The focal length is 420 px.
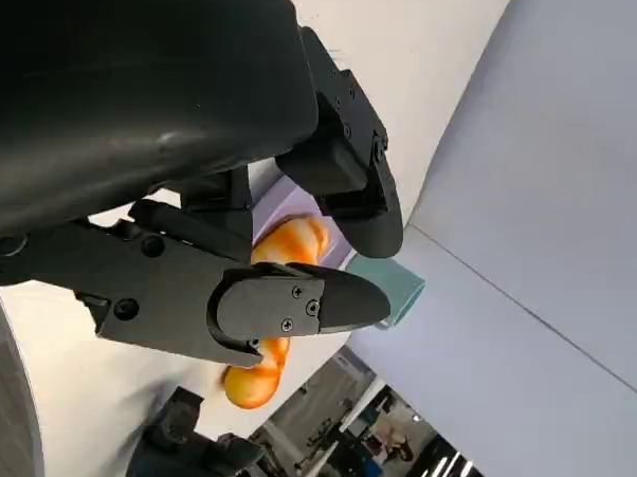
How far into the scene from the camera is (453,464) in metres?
4.89

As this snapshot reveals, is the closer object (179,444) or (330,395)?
(179,444)

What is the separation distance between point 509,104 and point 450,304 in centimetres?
33.7

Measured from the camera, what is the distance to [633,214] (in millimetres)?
473

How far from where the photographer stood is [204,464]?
0.37 meters

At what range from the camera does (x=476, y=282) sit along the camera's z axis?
2.153ft

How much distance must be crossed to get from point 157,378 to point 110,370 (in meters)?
0.07

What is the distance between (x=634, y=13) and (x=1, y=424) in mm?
1747

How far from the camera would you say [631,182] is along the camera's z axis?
46.4 cm

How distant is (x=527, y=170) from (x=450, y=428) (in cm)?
54.1

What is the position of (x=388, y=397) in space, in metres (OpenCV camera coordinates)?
(0.897, 2.032, 5.279)

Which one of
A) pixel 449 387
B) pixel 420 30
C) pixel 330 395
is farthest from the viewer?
pixel 330 395

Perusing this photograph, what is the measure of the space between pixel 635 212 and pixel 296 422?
4394mm

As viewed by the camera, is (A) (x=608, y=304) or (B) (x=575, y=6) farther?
(A) (x=608, y=304)

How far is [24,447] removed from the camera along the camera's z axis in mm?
1421

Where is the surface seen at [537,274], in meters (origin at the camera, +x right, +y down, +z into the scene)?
(0.308, 0.051, 0.580)

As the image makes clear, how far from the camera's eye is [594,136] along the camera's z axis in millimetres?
474

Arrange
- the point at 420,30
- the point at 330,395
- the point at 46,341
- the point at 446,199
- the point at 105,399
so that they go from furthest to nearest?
the point at 330,395 > the point at 446,199 > the point at 420,30 > the point at 105,399 > the point at 46,341

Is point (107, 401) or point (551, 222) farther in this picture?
point (551, 222)

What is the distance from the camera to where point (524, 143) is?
20.97 inches

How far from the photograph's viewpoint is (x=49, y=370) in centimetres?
24.2

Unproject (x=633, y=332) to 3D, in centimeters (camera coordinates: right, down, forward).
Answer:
(39.7, 11.9, 51.3)

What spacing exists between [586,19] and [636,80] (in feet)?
0.28
